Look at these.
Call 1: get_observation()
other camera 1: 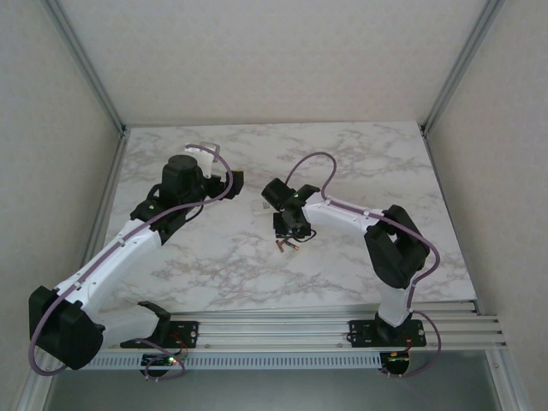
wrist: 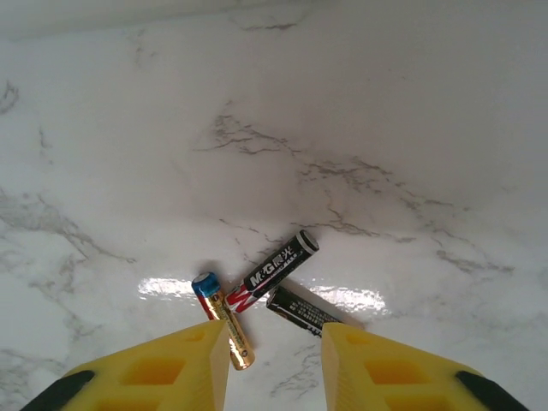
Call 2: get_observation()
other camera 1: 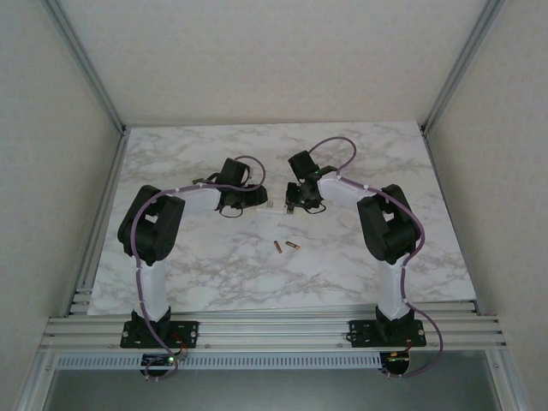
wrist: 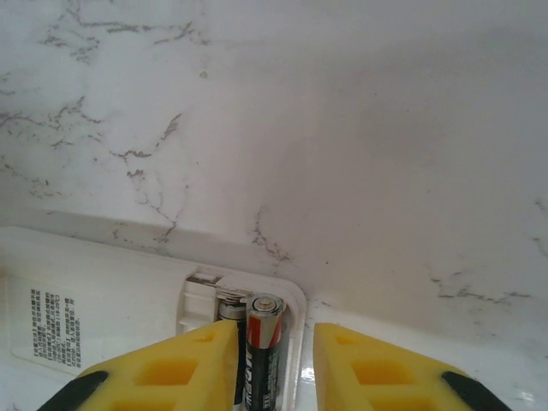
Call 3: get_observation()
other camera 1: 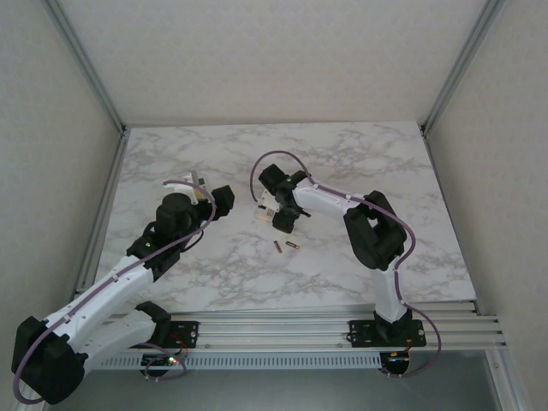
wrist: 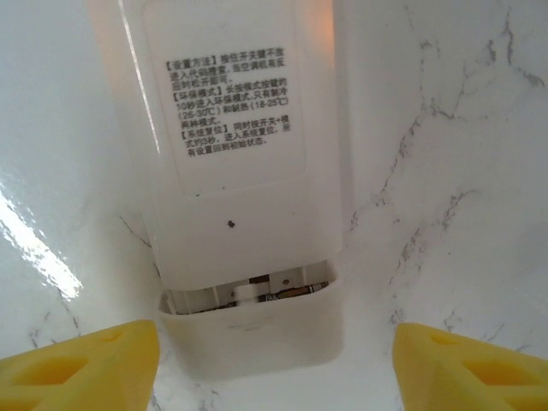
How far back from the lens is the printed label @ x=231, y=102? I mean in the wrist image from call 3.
roughly 0.076m
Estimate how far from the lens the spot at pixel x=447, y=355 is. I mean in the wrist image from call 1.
roughly 0.138m
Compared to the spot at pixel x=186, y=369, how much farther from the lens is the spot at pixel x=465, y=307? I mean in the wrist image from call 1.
roughly 0.068m
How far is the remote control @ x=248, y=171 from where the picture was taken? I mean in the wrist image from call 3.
roughly 0.083m
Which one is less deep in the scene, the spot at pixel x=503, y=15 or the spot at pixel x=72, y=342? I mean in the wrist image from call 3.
the spot at pixel x=72, y=342
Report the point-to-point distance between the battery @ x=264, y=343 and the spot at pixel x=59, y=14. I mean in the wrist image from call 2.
roughly 0.131m
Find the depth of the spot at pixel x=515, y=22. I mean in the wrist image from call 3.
roughly 0.105m
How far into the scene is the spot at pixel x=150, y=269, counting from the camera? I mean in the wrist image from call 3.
roughly 0.104m
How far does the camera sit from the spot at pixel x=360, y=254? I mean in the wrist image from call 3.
roughly 0.122m
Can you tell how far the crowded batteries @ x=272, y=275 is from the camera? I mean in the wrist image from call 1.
roughly 0.126m
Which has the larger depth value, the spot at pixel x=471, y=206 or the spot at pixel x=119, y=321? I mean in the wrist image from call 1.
the spot at pixel x=119, y=321
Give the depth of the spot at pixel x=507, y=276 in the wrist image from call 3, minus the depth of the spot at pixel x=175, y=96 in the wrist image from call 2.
0.036m
